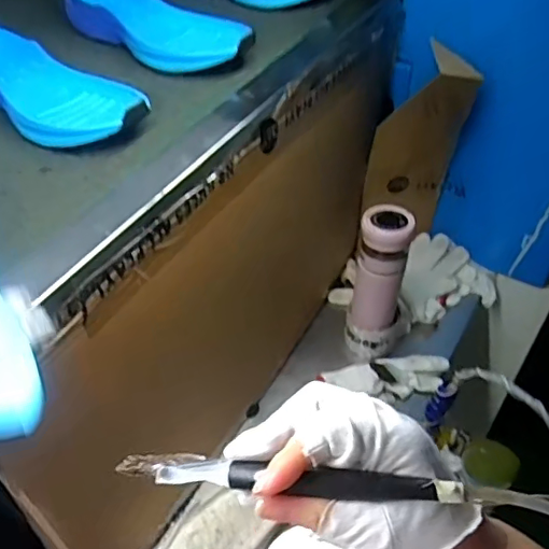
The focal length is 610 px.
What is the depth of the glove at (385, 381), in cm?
86.9
